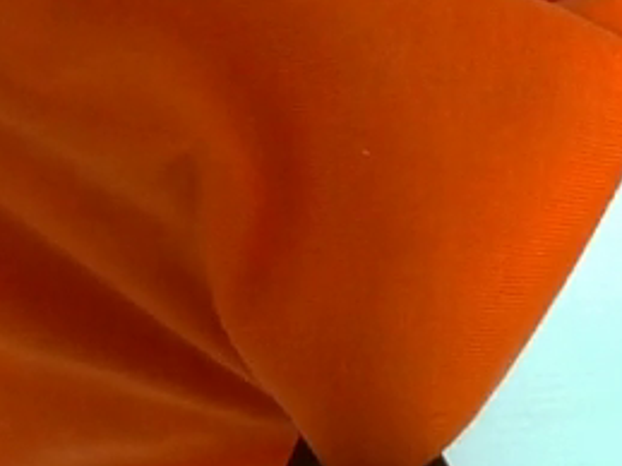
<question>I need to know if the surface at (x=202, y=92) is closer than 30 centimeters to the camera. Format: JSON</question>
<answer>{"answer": true}</answer>
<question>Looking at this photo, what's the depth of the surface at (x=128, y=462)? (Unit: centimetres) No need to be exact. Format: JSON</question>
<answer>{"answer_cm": 19}</answer>
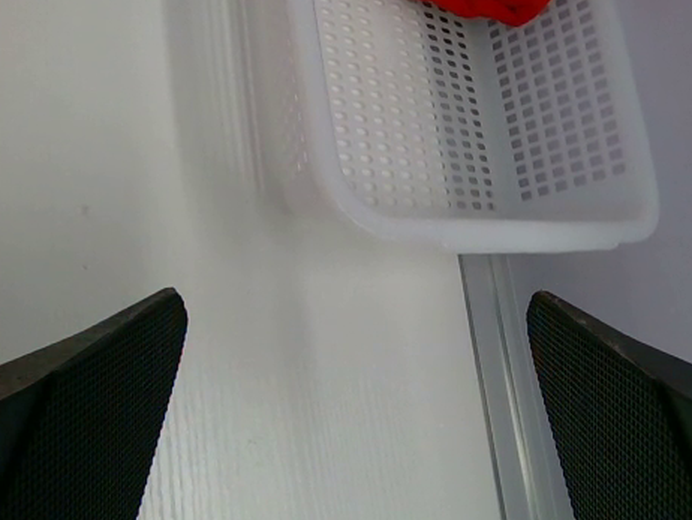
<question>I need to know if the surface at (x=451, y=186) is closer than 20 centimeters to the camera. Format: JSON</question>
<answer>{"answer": false}</answer>
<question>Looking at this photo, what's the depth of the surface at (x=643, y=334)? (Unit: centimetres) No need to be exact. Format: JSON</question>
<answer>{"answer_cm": 40}</answer>
